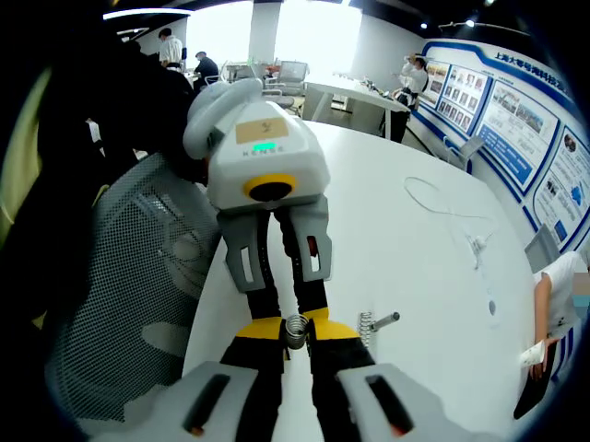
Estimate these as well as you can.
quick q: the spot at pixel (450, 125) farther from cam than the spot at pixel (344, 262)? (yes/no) Yes
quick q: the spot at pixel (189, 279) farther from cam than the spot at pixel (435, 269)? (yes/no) No
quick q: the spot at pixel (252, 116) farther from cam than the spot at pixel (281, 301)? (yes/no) No
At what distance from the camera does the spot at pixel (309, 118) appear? 243.3 centimeters
